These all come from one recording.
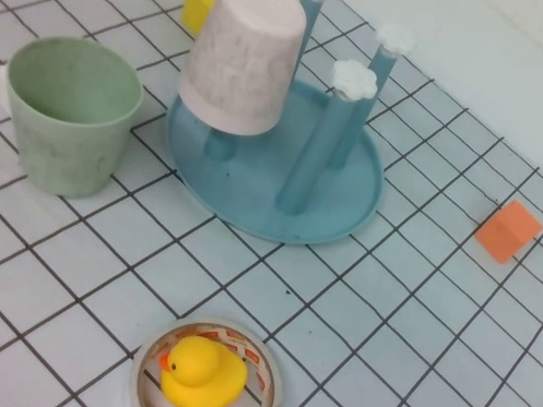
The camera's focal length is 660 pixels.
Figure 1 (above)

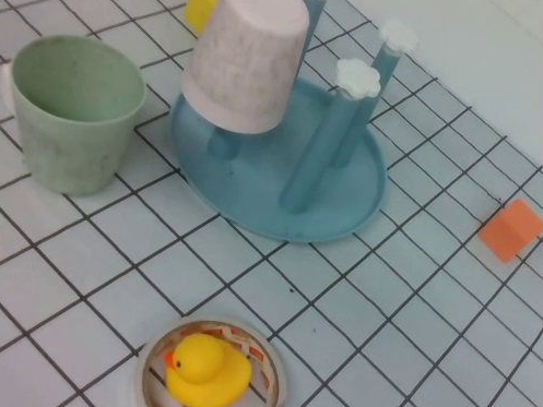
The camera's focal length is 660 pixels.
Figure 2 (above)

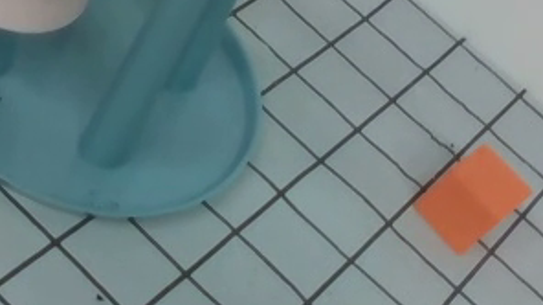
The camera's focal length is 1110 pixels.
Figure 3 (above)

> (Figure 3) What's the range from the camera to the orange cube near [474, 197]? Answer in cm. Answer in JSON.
{"answer_cm": 55.3}
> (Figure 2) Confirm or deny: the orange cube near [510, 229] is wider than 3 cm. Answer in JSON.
{"answer": true}
